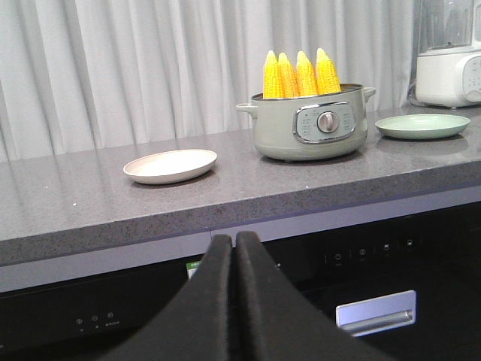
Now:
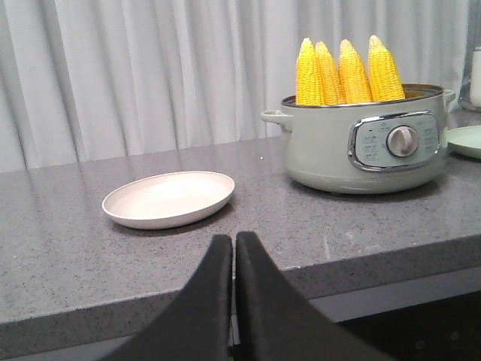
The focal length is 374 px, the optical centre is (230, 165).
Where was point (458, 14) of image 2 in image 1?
[404, 27]
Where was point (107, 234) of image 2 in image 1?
[128, 188]
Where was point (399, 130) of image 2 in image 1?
[325, 114]
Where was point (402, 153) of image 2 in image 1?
[327, 130]
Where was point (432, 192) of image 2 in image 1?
[353, 158]
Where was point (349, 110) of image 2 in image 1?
[295, 101]
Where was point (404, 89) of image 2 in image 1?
[341, 87]
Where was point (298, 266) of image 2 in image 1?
[252, 197]
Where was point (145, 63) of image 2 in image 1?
[150, 69]
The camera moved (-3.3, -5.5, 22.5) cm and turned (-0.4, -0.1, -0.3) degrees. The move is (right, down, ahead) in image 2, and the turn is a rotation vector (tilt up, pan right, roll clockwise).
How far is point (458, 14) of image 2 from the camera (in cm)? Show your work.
Match in image 1: (404, 27)
Lens distortion: small
Without the rotation = (404, 27) rotated by (0.4, 0.1, 0.3) degrees = (406, 25)
Disparity in x = 406 - 458 = -52 px
Pixels from centre = 406 - 230 = 176 px
Depth = (focal length × move right - pixels from centre × move ahead) / disparity = (374 × (-3.3) - 176 × 22.5) / (-52) = (-1234.2 - 3960) / (-52) = -5194.2 / (-52) = 99.9 cm
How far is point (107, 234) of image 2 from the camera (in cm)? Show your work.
Match in image 1: (128, 188)
Lens distortion: small
Without the rotation = (128, 188) rotated by (0.4, 0.1, 0.3) degrees = (129, 185)
Disparity in y = 185 - 234 = -49 px
Pixels from centre = 185 - 165 = 20 px
Depth = (focal length × move down - pixels from centre × move ahead) / disparity = (374 × (-5.5) - 20 × 22.5) / (-49) = (-2057 - 450) / (-49) = -2507 / (-49) = 51.2 cm
